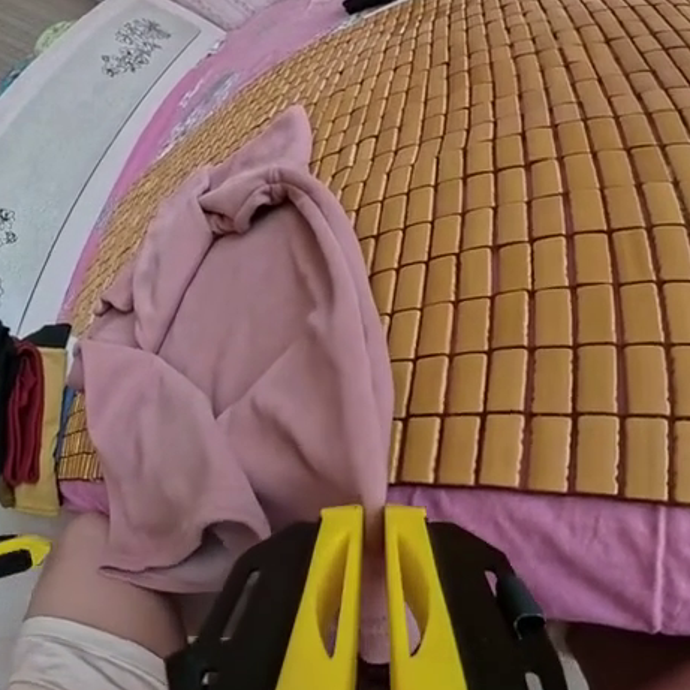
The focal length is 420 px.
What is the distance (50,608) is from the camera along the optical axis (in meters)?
0.332

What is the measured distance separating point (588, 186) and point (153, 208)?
2.795ft

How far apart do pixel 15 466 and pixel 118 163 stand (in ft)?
3.475

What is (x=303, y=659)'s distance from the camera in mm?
59

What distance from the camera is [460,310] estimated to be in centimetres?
26.9

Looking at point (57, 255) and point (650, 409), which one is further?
point (57, 255)

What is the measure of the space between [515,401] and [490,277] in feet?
0.300

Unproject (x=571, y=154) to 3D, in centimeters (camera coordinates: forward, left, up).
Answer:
(28.5, -15.8, 15.3)

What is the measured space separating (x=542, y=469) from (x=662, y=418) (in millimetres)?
66

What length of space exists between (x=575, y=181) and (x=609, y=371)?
0.150 meters

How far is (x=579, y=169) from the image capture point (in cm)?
27.2

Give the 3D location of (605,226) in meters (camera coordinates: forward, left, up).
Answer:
(0.238, -0.156, 0.085)

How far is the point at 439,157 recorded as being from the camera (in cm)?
36.5

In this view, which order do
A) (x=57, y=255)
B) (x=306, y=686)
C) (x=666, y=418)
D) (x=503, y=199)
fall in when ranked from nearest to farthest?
(x=306, y=686) < (x=666, y=418) < (x=503, y=199) < (x=57, y=255)

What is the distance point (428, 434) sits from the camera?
236 mm

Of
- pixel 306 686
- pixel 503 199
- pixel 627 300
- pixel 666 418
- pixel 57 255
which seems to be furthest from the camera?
pixel 57 255

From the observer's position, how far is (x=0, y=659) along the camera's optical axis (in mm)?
764

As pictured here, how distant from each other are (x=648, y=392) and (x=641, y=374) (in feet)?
0.034

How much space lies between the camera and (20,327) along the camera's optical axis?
987mm

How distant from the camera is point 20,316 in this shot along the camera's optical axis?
0.991m

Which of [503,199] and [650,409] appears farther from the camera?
[503,199]

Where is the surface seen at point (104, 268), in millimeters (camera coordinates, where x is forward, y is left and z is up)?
(944, 560, 218)
